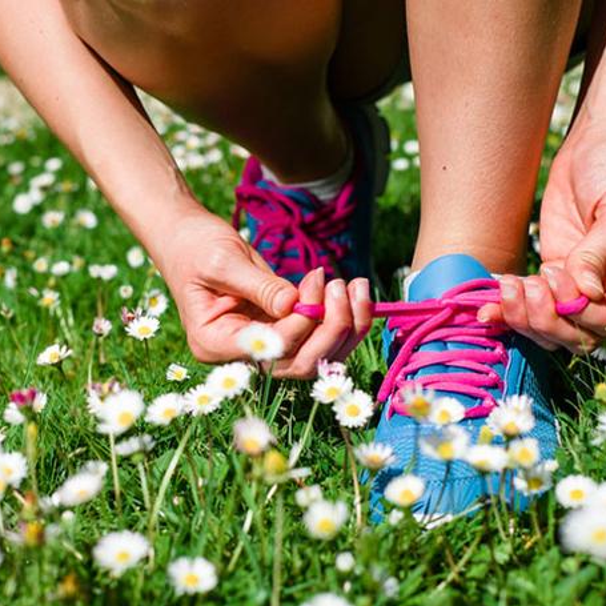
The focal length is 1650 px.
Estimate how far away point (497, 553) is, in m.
0.819
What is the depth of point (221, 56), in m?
1.027
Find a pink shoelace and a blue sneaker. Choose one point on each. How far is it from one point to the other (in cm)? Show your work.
Pink shoelace: pixel (452, 329), depth ≈ 92.0 cm
Blue sneaker: pixel (465, 377), depth ≈ 90.6 cm
Gap across the image ≈ 2.7 cm
Depth gap = 92.0 − 90.6 = 1.4 cm
Distance = √(gap across the image² + depth gap²) = √(2.7² + 1.4²) = 3.0 cm
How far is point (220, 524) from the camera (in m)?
0.830
